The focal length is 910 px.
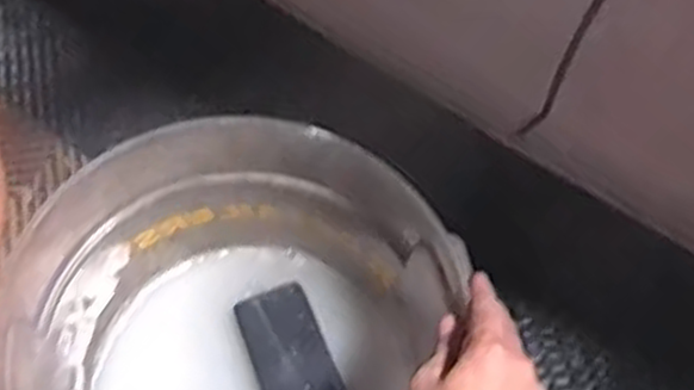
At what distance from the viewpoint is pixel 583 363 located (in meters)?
0.886

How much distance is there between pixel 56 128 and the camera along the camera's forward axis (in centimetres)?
97.0

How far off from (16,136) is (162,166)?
371mm

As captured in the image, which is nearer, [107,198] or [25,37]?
[107,198]

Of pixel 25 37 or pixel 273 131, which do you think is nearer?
pixel 273 131

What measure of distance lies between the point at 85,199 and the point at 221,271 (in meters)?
0.184

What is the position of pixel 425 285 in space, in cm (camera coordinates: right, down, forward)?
(6.0, 7.0, 70.5)

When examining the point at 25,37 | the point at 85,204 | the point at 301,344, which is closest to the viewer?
the point at 85,204

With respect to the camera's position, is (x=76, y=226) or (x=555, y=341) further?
(x=555, y=341)

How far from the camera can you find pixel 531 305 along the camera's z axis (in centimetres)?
91.5

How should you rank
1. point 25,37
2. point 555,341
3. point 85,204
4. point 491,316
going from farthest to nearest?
point 25,37 > point 555,341 > point 85,204 > point 491,316

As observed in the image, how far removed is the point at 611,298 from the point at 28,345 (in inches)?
21.86

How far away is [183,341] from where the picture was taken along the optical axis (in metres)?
0.756

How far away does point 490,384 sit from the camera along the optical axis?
529 millimetres

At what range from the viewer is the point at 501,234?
937 mm

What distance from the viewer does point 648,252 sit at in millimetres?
906

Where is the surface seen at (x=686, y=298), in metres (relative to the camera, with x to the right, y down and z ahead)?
(0.325, 0.100, 0.885)

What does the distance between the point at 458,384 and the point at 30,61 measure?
68.3 centimetres

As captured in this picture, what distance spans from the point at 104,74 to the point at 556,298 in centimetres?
55.0

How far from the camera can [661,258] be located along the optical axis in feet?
2.952

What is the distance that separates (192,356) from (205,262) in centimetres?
8.4

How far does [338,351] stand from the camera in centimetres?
76.6

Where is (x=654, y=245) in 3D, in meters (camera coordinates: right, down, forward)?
(0.301, 0.049, 0.905)
